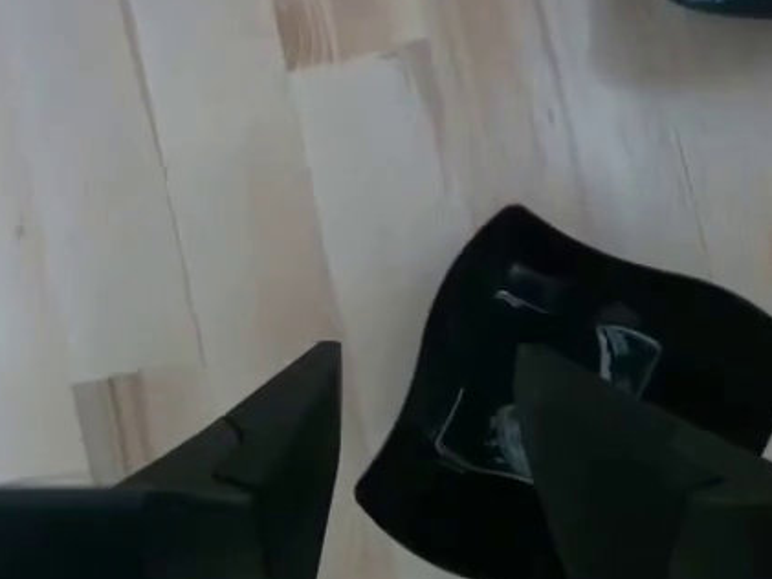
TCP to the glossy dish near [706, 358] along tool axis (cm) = 3
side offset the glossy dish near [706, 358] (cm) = right 7
